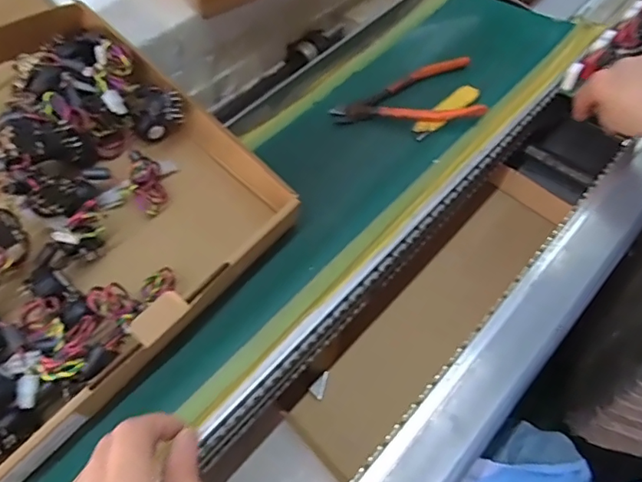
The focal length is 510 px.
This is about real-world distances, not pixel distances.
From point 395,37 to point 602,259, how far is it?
1.170 feet

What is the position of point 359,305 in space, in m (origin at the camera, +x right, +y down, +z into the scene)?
(0.034, 0.057, 0.451)

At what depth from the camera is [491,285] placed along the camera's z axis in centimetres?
55.5

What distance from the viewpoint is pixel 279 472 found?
1.436ft

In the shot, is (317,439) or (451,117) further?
(451,117)

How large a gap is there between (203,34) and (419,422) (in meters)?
0.484

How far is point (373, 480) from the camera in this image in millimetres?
336

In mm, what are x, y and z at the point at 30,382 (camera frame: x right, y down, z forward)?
(-191, 93, 337)

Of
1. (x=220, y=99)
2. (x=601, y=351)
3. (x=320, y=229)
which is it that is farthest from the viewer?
(x=601, y=351)

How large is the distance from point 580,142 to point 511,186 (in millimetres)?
146

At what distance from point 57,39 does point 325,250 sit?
1.019ft

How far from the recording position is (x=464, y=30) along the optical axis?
607 millimetres

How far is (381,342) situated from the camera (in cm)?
51.5

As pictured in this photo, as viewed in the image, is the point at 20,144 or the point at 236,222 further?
the point at 236,222

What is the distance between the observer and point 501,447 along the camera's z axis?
50.3 cm

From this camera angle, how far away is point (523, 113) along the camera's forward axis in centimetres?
53.0

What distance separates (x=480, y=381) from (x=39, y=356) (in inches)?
12.00

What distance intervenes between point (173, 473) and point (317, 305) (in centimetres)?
17.2

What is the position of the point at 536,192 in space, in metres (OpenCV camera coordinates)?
(0.242, -0.055, 0.572)

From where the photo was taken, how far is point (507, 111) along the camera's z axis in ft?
1.718

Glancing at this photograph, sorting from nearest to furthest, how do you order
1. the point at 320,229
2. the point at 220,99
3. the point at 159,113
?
1. the point at 159,113
2. the point at 320,229
3. the point at 220,99

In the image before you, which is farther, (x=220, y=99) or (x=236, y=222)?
(x=220, y=99)

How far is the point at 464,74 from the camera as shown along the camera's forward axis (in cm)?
56.6
